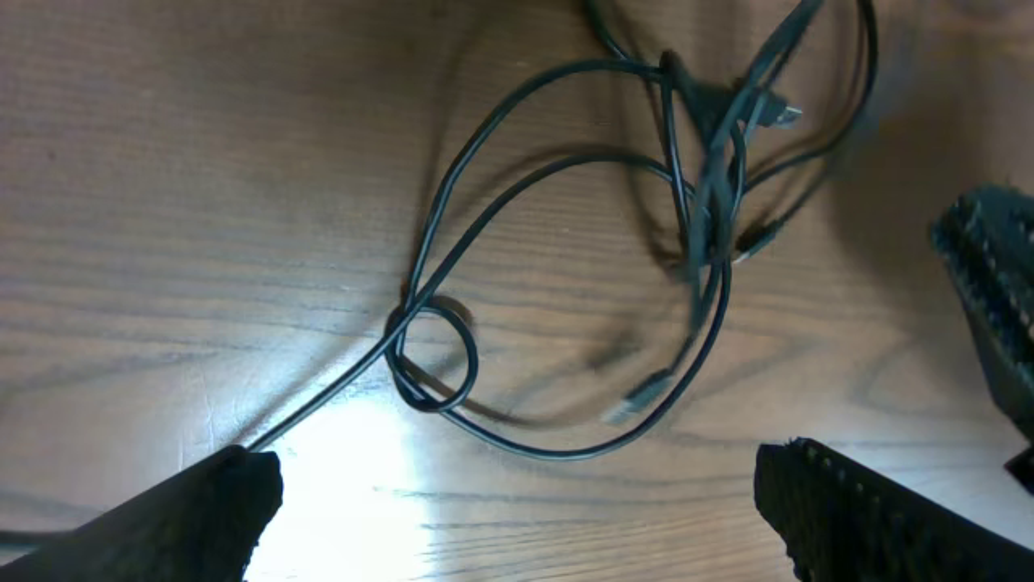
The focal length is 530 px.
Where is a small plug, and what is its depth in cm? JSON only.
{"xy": [651, 387], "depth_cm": 27.6}
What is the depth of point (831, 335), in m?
0.308
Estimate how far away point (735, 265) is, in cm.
28.0
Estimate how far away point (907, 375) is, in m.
0.332
